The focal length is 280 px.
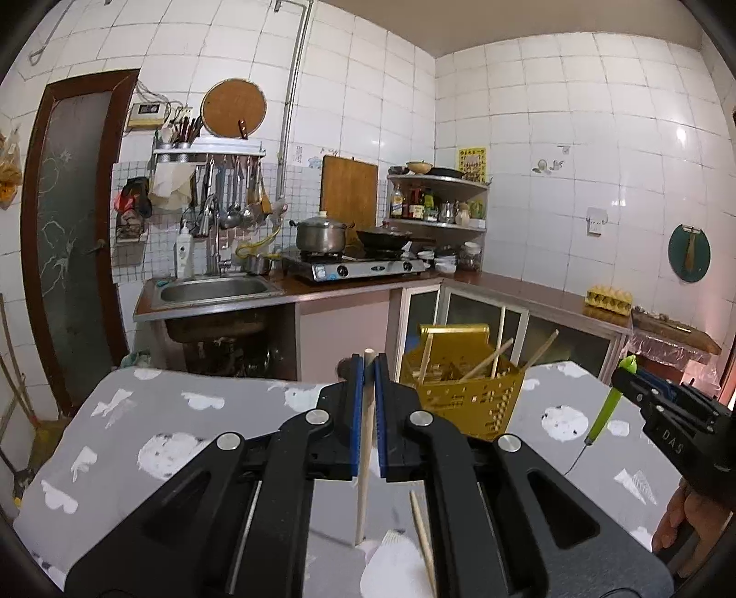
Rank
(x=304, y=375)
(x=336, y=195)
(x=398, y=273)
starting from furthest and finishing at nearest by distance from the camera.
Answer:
1. (x=336, y=195)
2. (x=398, y=273)
3. (x=304, y=375)

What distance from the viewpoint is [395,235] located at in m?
1.509

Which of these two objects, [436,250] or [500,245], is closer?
[500,245]

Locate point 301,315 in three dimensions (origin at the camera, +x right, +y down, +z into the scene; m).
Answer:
(-0.266, 0.091, 1.126)

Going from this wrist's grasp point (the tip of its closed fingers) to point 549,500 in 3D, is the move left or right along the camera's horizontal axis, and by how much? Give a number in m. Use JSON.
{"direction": "right", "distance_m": 0.045}

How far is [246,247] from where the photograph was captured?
136.9 cm

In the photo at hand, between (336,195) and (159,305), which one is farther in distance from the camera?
(336,195)

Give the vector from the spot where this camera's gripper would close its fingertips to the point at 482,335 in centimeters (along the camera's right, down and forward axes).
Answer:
(16.2, 2.5, 24.6)

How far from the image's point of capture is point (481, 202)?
1923 mm

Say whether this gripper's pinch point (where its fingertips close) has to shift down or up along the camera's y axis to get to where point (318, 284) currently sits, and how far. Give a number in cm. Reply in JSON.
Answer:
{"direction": "up", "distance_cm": 7.4}

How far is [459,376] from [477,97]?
2326 mm

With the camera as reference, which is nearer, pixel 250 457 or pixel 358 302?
pixel 250 457

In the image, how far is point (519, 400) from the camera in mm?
446

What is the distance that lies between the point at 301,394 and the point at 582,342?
1.273 m

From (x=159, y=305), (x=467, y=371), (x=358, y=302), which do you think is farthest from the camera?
(x=358, y=302)

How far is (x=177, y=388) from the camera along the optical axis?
39.2cm

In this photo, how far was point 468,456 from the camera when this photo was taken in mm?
61

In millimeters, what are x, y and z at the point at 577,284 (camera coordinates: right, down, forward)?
(1340, -52, 1459)

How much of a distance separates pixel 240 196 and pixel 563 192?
1.938 m

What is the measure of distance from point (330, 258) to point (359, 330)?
37.3 centimetres

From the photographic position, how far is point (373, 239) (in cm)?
154.1

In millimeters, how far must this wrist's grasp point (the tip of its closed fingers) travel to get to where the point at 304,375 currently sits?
1169

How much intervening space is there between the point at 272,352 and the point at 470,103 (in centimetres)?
231.8

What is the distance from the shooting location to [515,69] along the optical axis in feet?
4.740

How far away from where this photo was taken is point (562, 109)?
1282 mm

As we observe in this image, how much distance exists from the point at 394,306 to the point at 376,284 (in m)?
0.227

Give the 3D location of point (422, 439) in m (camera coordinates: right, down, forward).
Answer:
(0.015, 0.041, 0.071)
